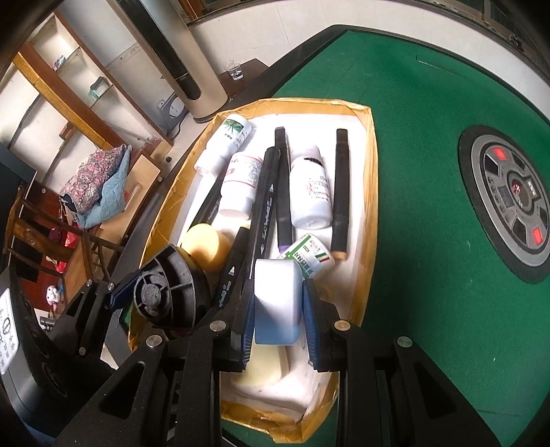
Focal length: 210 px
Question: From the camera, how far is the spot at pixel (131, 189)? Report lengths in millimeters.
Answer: 1121 mm

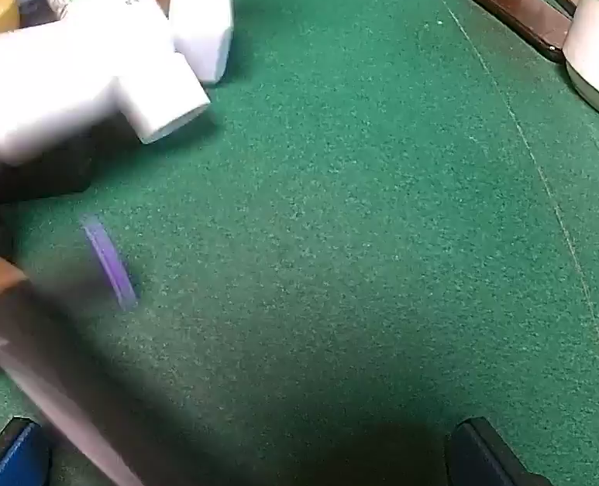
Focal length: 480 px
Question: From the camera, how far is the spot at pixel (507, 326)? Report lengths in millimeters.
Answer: 132 mm

